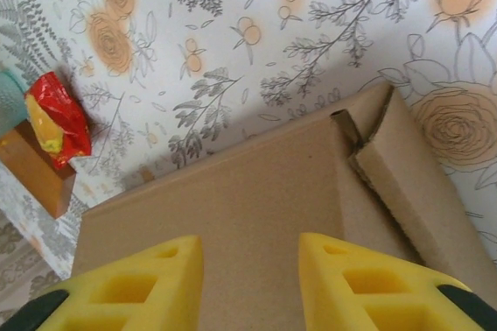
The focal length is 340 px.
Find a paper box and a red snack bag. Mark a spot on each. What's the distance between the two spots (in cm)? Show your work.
Paper box: at (350, 172), depth ~ 12.0 cm
Red snack bag: at (58, 121), depth ~ 29.2 cm
Difference across the image ~ 20.0 cm
Depth difference = 29.2 - 12.0 = 17.2 cm
Distance = sqrt(difference across the image**2 + depth difference**2) = sqrt(20.0**2 + 17.2**2) = 26.4 cm
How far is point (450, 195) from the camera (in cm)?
14.8
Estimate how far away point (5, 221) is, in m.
0.739
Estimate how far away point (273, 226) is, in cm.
13.2
